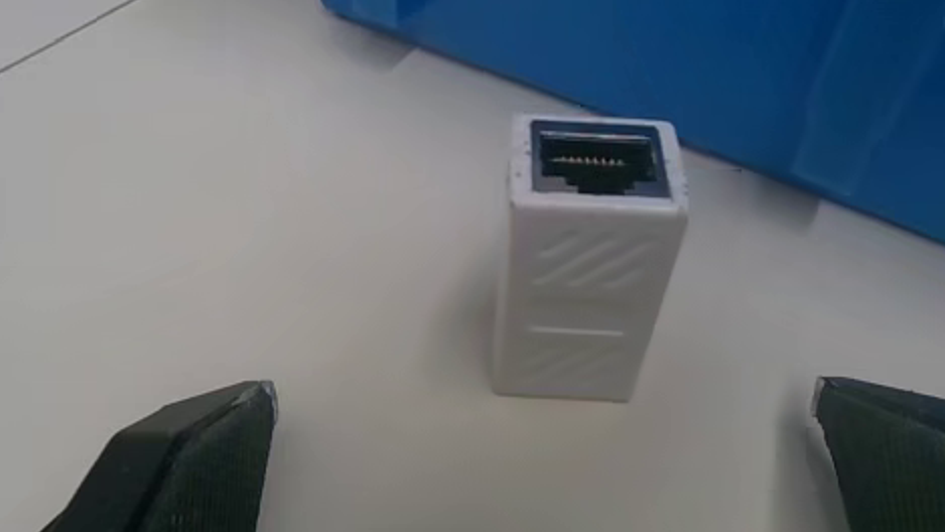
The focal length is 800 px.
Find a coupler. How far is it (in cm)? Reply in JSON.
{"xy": [591, 258], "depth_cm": 9.3}
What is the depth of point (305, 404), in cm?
10.9
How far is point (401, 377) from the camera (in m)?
0.113
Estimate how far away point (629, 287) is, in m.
0.096
